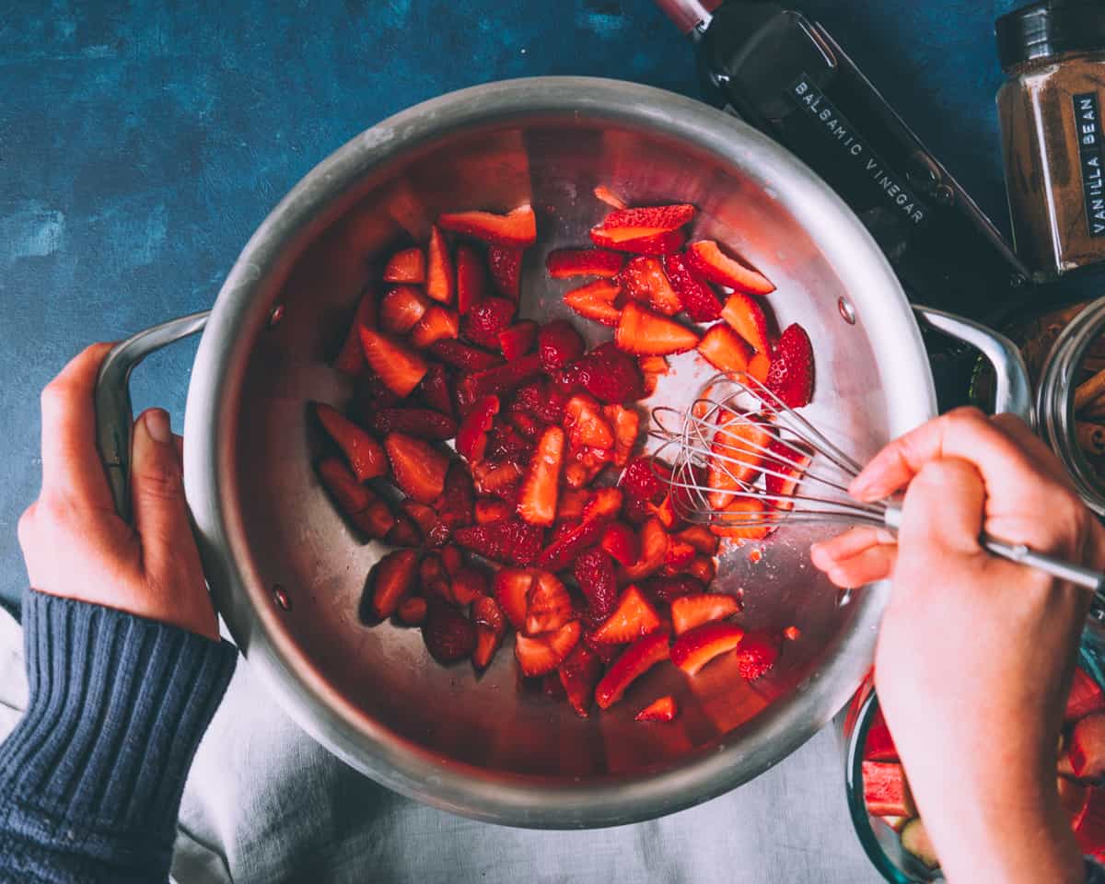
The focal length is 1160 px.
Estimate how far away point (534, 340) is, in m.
0.491
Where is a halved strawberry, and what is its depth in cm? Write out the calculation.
Location: (542, 480)
Edges: (532, 524), (553, 426)
Apparent size = sqrt((553 - 532)^2 + (524 - 426)^2) = 100 px
True size: about 4.2 cm
Depth = focal length * true size / apparent size = 1160 * 4.2 / 100 = 48.7 cm
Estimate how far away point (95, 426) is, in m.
0.400
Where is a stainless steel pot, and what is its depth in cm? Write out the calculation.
Location: (326, 568)
Edges: (399, 786), (657, 90)
Apparent size = sqrt((657 - 399)^2 + (786 - 90)^2) = 742 px
True size: about 27.2 cm
Depth = focal length * true size / apparent size = 1160 * 27.2 / 742 = 42.5 cm
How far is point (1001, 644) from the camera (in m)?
0.349
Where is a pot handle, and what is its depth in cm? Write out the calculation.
Location: (120, 399)
Edges: (115, 509), (153, 326)
Apparent size = sqrt((153 - 115)^2 + (509 - 326)^2) = 187 px
True size: about 6.5 cm
Depth = focal length * true size / apparent size = 1160 * 6.5 / 187 = 40.3 cm
